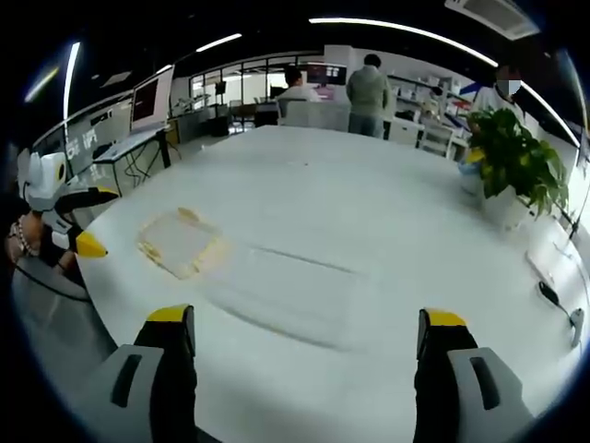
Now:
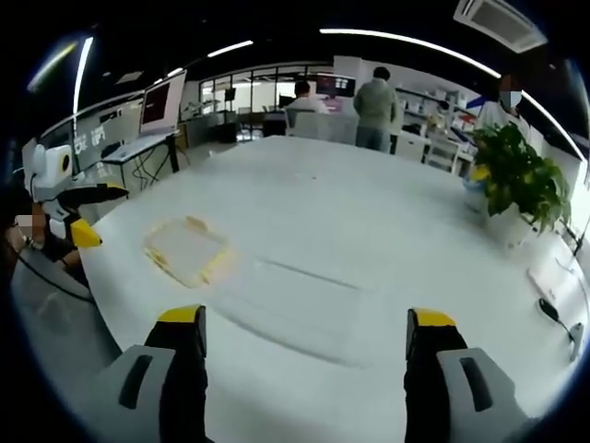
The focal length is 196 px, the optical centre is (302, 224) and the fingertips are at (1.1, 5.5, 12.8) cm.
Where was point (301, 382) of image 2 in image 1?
[301, 371]
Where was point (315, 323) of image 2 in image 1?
[312, 310]
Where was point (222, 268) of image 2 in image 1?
[213, 258]
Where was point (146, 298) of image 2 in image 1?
[139, 291]
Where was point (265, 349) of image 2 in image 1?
[261, 338]
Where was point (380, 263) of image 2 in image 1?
[375, 247]
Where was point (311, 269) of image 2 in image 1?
[305, 255]
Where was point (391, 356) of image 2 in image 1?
[394, 341]
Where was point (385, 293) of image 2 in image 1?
[382, 277]
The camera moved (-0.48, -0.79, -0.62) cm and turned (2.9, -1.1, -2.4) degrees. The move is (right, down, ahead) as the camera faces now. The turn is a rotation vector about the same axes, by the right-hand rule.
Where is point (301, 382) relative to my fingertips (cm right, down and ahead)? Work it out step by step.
Same point in image 1: (301, 371)
Lens distortion: too large to triangulate
Estimated depth: about 14.7 cm
Right of the camera: about -0.1 cm
Down from the camera: about 15.6 cm
Offset = (right, down, depth) - fingertips = (-0.1, 15.6, 14.7) - (1.1, 5.5, 12.8) = (-1.2, 10.1, 1.9) cm
Between the fingers? no
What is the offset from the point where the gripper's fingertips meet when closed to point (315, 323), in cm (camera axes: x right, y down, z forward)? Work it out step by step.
Same point in image 1: (312, 310)
Lens distortion: small
With the camera's turn undone = (312, 310) rotated by (-2.9, 1.1, 2.4) degrees = (312, 323)
Disparity in x = 312 - 315 = -3 px, too small to triangulate
Estimated depth: about 20.6 cm
Right of the camera: about 1.5 cm
Down from the camera: about 11.4 cm
Offset = (right, down, depth) - fingertips = (1.5, 11.4, 20.6) - (1.1, 5.5, 12.8) = (0.4, 5.9, 7.8) cm
Between the fingers? no
